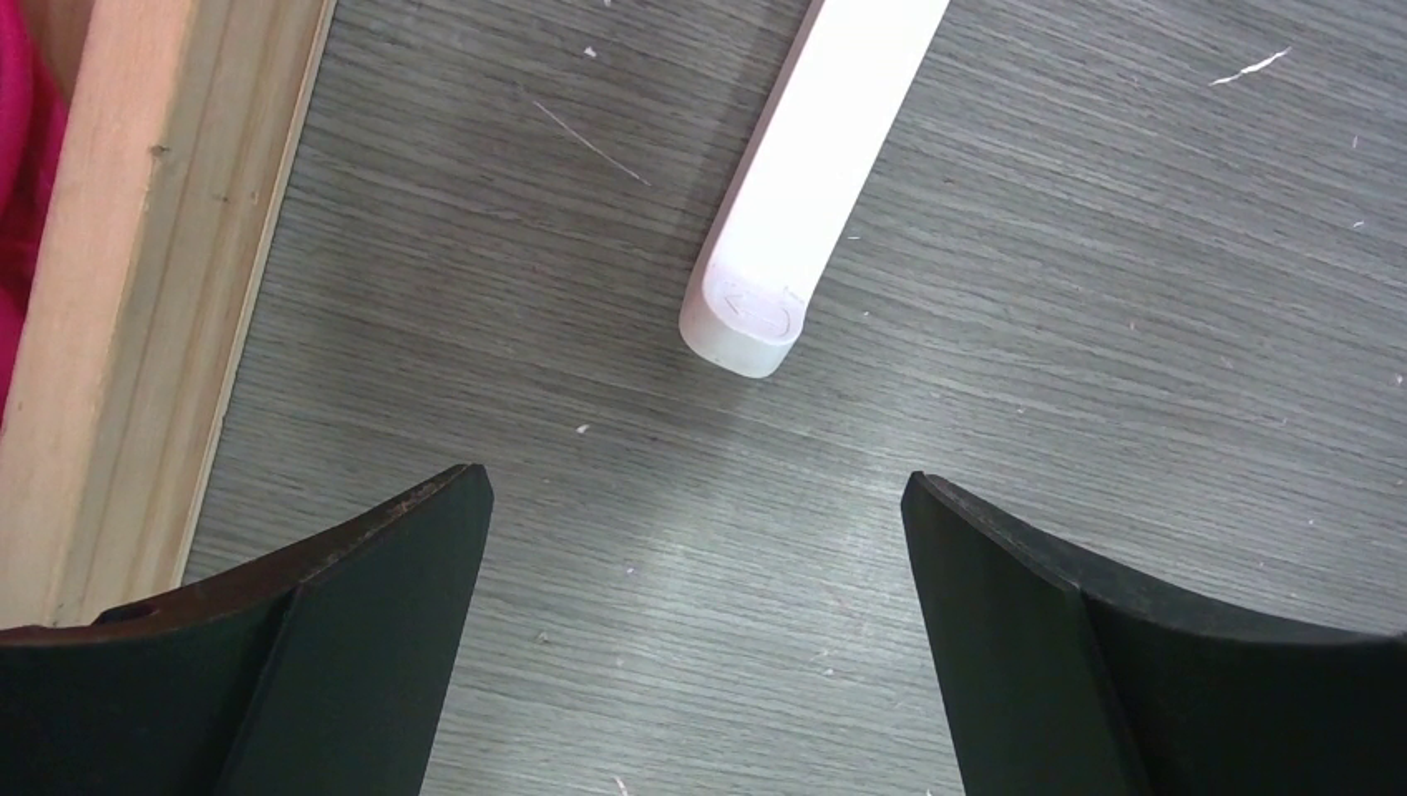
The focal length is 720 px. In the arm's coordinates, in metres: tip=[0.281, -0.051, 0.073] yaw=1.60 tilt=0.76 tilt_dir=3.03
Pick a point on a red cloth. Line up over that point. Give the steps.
Red cloth: at (37, 106)
Where the gripper would land: (667, 439)
Gap right in the picture ≈ -0.141 m
Gap up in the picture ≈ 0.082 m
Picture right, in the arm's axes = (cos(yaw), sin(yaw)) = (cos(1.60), sin(1.60)) = (-0.029, 1.000)
Picture up, in the arm's axes = (-sin(yaw), cos(yaw)) = (-1.000, -0.029)
Move = gap right × picture right + gap up × picture up = -0.141 × (-0.029, 1.000) + 0.082 × (-1.000, -0.029) = (-0.078, -0.143) m
New position = tip + move = (0.281, -0.051) + (-0.078, -0.143) = (0.203, -0.194) m
Length of the move = √((-0.078)² + (-0.143)²) = 0.163 m
Already lined up (within 0.02 m)? 0.163 ≥ 0.02, so no
